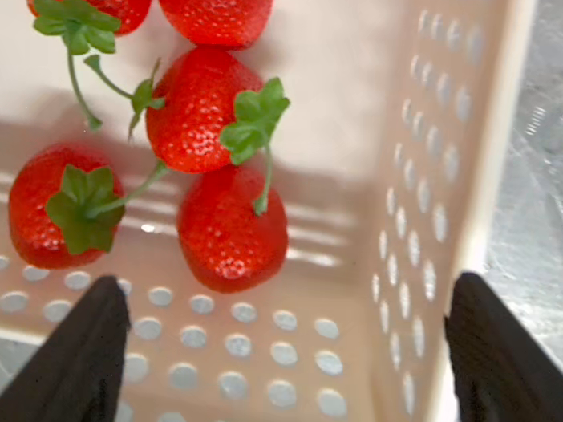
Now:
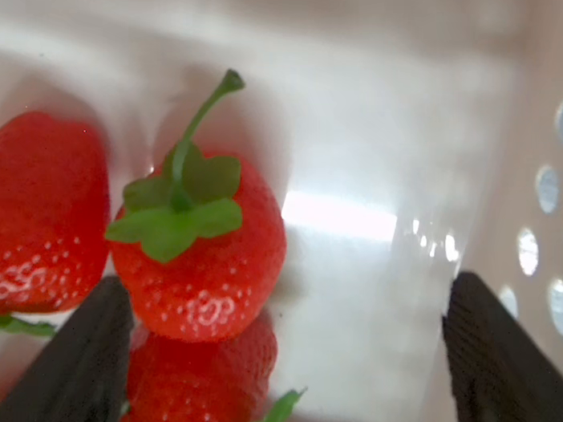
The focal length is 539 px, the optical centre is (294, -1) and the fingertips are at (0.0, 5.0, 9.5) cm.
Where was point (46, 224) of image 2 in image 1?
out of view
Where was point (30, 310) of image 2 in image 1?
[102, 9]
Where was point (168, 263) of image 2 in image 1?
out of view
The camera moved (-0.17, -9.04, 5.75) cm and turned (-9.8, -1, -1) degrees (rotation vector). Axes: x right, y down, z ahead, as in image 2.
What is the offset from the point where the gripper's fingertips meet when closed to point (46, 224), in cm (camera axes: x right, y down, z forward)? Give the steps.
Same point in image 1: out of view, so can't triangulate
Depth ~ 12.2 cm
Right of the camera ~ -5.6 cm
Down from the camera ~ 4.8 cm
From the fingertips = (right, down, depth) - fingertips = (-5.6, 4.8, 12.2) - (0.0, 5.0, 9.5) = (-5.6, -0.2, 2.7) cm
Would closing now pinch that exact spot? no
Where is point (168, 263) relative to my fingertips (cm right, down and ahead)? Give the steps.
Same point in image 1: out of view, so can't triangulate
Depth ~ 11.9 cm
Right of the camera ~ -2.8 cm
Down from the camera ~ 5.5 cm
From the fingertips = (right, down, depth) - fingertips = (-2.8, 5.5, 11.9) - (0.0, 5.0, 9.5) = (-2.8, 0.5, 2.4) cm
Would closing now pinch that exact spot? no
